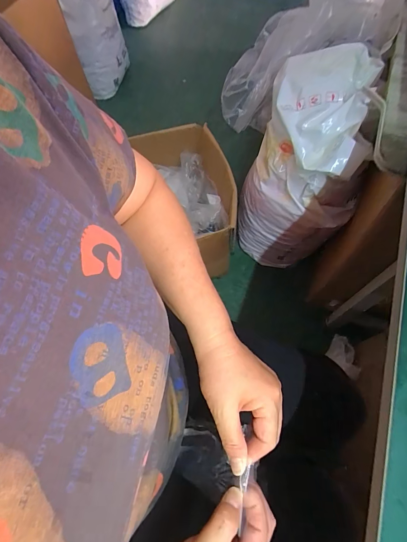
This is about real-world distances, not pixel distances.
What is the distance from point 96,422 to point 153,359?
5.7 centimetres

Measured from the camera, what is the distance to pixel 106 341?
0.188m

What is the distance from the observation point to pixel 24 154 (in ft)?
0.521

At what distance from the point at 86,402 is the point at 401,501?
26.7 cm

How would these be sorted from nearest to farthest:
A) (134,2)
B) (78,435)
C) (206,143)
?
(78,435), (206,143), (134,2)

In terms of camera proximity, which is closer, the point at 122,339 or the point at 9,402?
the point at 9,402

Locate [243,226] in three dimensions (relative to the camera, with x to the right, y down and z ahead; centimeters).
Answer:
(16.1, -17.7, 115.5)

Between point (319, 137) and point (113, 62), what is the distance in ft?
5.371

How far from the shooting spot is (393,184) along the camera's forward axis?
1.810ft

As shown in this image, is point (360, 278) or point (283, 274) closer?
point (360, 278)

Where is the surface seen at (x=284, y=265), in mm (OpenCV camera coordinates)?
(338, -24, 1216)

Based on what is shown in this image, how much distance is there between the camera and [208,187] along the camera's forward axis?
1250 millimetres

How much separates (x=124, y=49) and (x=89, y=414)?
2.124m

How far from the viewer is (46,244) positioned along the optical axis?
0.515 feet

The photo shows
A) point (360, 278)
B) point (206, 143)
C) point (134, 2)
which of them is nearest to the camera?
point (360, 278)

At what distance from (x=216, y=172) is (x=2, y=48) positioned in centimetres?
106.7

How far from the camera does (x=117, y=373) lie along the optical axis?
0.193 m

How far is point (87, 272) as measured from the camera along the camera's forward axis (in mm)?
176

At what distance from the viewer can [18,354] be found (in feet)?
0.455

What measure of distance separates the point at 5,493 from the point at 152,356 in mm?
109

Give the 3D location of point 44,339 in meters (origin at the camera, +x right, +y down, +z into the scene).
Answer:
(-0.082, 0.035, 0.150)

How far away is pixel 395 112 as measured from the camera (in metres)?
0.574

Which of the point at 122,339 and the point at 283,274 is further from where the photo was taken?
the point at 283,274
